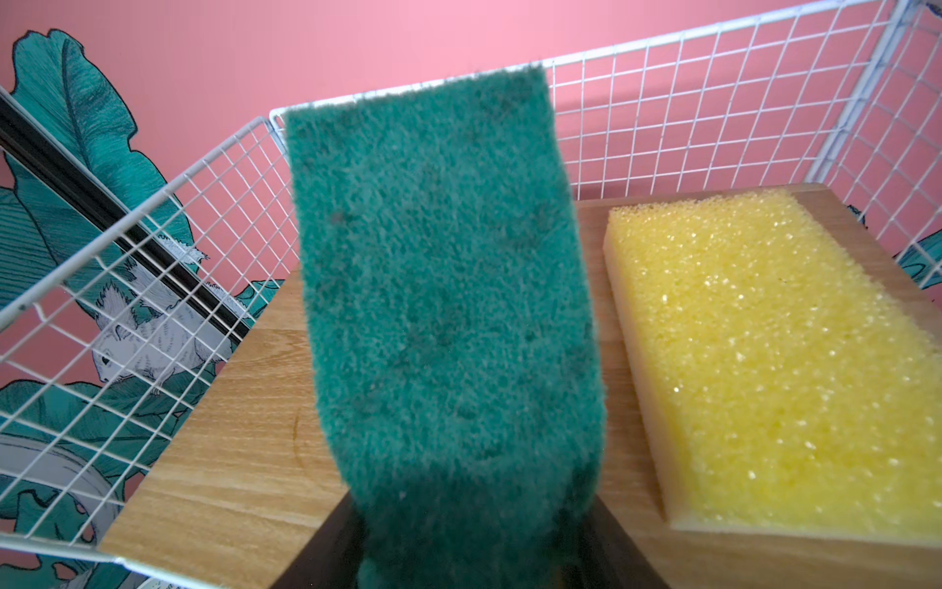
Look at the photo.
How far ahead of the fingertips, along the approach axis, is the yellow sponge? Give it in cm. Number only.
1.1
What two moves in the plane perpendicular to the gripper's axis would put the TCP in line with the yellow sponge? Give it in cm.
right 8.6; up 3.2
